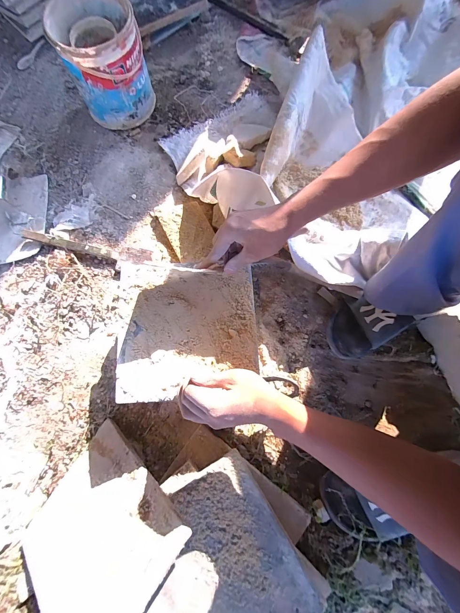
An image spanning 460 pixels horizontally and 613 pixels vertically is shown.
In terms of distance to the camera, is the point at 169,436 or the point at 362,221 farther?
the point at 362,221

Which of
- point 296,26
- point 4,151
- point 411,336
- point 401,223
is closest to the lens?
point 411,336

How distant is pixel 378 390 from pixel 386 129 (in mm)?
461

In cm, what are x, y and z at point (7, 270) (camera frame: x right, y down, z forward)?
(-51.7, -8.6, 59.8)

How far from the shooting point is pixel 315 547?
470mm

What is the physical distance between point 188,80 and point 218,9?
0.777 feet

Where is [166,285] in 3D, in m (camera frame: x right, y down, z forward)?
(-0.110, -0.037, 0.450)

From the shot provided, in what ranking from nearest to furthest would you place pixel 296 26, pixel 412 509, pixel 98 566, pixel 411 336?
pixel 412 509 < pixel 98 566 < pixel 411 336 < pixel 296 26

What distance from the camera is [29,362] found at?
0.557m

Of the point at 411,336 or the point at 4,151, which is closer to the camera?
the point at 411,336

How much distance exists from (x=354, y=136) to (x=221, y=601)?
0.938m

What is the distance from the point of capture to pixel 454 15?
70.1 centimetres

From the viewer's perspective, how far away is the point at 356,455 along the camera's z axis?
11.99 inches

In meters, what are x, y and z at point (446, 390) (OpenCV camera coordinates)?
(0.416, 0.160, 0.524)

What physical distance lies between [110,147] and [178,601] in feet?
3.011

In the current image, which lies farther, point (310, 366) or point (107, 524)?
point (310, 366)

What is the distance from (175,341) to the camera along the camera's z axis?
43.3 centimetres

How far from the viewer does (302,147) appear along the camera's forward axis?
65.1 cm

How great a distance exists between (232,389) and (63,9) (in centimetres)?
83.0

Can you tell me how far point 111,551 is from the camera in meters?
0.414

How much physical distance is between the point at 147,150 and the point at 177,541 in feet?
2.634

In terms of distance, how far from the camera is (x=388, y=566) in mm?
454

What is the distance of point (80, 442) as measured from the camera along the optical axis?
52.4 centimetres
